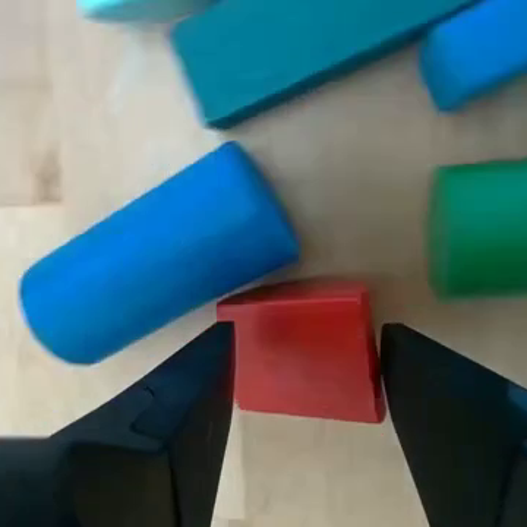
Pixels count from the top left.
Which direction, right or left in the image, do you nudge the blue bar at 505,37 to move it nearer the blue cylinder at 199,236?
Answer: left
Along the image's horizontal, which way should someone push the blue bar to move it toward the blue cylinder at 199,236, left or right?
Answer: left
